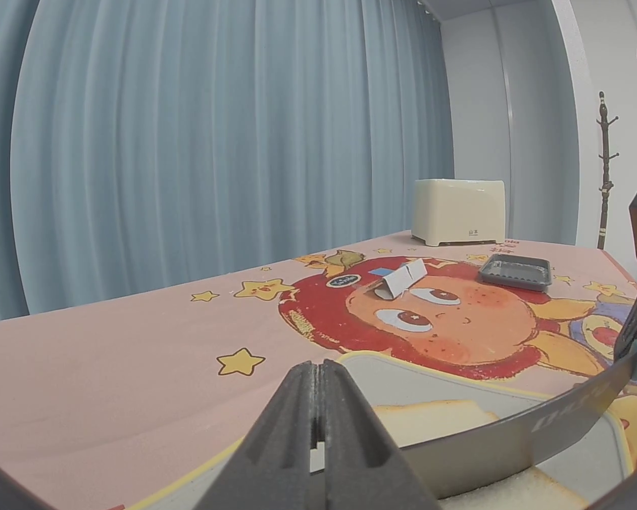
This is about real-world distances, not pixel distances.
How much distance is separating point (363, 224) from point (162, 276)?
1.099 meters

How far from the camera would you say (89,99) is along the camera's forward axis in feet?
1.662

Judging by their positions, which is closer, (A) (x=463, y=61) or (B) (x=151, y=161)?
(B) (x=151, y=161)

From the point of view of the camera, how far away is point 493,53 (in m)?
1.944

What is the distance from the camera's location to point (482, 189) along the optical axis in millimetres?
570

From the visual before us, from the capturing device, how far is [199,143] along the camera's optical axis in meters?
0.808

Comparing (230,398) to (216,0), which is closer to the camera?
(230,398)

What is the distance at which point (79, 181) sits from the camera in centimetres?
54.4

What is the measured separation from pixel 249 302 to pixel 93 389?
0.194 m

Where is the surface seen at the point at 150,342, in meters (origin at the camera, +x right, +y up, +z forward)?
(-0.153, -0.084, 0.212)

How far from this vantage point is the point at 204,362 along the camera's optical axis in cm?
19.3

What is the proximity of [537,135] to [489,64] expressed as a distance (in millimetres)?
890

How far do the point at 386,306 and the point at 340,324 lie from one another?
0.068m

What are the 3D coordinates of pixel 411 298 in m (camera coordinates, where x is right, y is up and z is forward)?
(0.113, -0.054, 0.312)

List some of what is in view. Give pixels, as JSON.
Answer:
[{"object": "dark rectangular plate", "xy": [516, 272]}]

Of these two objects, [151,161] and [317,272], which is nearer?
[317,272]

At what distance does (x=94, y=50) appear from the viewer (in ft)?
1.538

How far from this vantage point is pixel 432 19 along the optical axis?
203.3 cm
